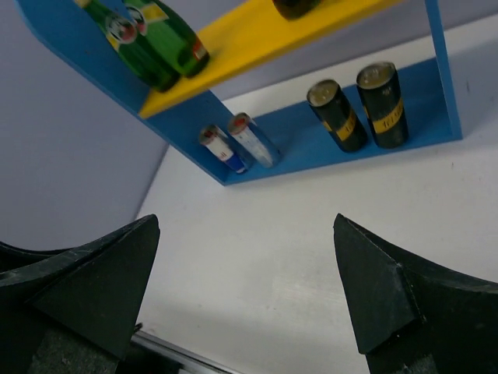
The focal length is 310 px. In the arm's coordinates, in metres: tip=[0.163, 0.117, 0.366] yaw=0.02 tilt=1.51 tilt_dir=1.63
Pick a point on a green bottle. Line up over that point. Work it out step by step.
Green bottle: pixel (165, 29)
Spot straight below the gripper: (412, 336)
Offset right in the image: about -0.166 m
Offset up in the image: about 0.385 m
Image right, in the arm's axes = (cos(yaw), sin(yaw)) = (cos(0.02), sin(0.02)) = (1.000, 0.020)
Image up, in the arm's axes = (-sin(yaw), cos(yaw)) = (-0.020, 1.000)
Move = offset right * image right + offset up * image up = -0.166 * (1.000, 0.020) + 0.385 * (-0.020, 1.000) = (-0.174, 0.382) m
Target = tip + move = (0.163, 0.117) + (-0.174, 0.382) = (-0.011, 0.499) m
Length of the move = sqrt((-0.174)^2 + 0.382^2) = 0.420 m
Lined up already (within 0.02 m)? 0.420 >= 0.02, so no
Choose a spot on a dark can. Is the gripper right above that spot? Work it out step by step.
Dark can: pixel (379, 89)
Spot straight below the gripper: (412, 336)
Offset right in the image: about 0.069 m, ignoring height (the point only appears left of the landing spot because of the viewpoint)
Offset up in the image: about 0.291 m
Image right, in the arm's axes = (cos(yaw), sin(yaw)) = (cos(0.02), sin(0.02)) = (1.000, 0.020)
Image up, in the arm's axes = (-sin(yaw), cos(yaw)) = (-0.020, 1.000)
Move = offset right * image right + offset up * image up = 0.069 * (1.000, 0.020) + 0.291 * (-0.020, 1.000) = (0.063, 0.292) m
Target = tip + move = (0.163, 0.117) + (0.063, 0.292) = (0.226, 0.409) m
Length of the move = sqrt(0.063^2 + 0.292^2) = 0.299 m
Lined up (within 0.02 m)? 0.299 >= 0.02, so no
